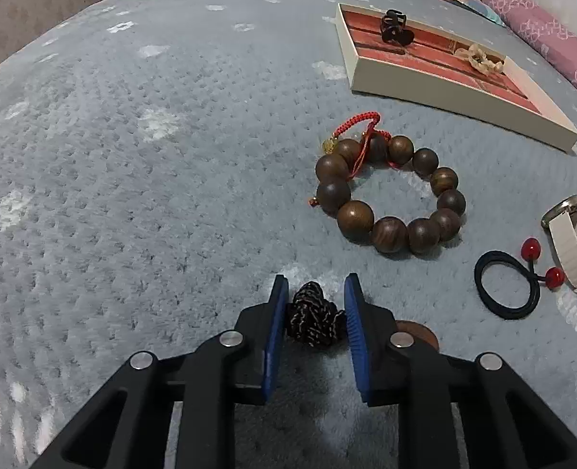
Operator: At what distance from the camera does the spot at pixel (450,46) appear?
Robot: Close to 14.7 inches.
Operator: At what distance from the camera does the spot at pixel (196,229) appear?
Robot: Close to 5.8 inches.
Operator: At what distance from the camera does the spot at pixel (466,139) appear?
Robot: Close to 8.7 inches.
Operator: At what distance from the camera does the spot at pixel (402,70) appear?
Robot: Close to 8.6 inches.
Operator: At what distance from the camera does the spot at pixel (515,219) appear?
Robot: Close to 6.9 inches.
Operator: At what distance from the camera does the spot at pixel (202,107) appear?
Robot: Close to 8.0 inches.
